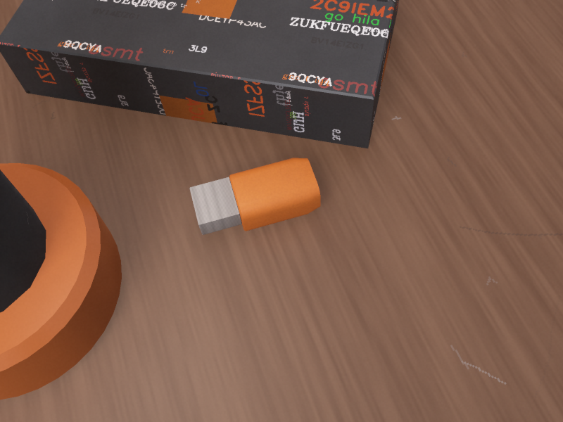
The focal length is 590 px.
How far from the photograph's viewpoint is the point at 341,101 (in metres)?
0.248

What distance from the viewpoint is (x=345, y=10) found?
268 millimetres

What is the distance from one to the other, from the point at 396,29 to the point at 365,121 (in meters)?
0.083

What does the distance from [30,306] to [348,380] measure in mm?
117

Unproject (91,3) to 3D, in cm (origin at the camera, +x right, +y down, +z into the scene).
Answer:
(-9.1, -10.0, 28.1)

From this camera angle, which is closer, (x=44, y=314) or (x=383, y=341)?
(x=44, y=314)

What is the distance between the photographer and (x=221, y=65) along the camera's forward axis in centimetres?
25.5

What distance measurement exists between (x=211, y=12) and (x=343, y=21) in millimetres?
61

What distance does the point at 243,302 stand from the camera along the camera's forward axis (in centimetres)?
23.8

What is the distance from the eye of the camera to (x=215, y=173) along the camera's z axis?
270mm

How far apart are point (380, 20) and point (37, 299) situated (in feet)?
0.604

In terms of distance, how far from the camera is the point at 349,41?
0.847ft

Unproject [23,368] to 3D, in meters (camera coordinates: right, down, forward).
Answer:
(-0.090, 0.055, 0.203)

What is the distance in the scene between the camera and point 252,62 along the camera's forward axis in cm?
25.5

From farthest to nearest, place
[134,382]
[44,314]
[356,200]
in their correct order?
1. [356,200]
2. [134,382]
3. [44,314]

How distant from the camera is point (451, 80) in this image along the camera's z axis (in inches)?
11.41

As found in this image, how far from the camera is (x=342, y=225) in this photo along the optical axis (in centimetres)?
25.3

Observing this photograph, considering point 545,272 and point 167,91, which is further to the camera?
point 167,91

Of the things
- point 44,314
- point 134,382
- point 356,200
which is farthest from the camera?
point 356,200

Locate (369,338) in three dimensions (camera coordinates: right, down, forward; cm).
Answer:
(3.4, 5.0, 22.7)

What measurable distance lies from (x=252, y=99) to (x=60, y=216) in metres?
0.096

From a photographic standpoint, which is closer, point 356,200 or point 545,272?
point 545,272

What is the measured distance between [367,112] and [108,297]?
130 mm
